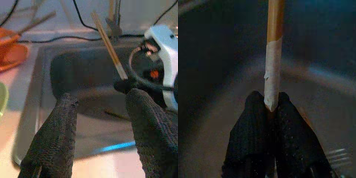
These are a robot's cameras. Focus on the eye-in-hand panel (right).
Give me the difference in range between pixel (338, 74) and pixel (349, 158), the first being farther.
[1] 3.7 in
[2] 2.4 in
[2]
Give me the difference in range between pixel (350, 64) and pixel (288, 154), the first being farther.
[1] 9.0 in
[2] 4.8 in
[1]
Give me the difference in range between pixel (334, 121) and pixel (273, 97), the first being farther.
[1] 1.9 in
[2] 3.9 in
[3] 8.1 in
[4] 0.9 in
[3]
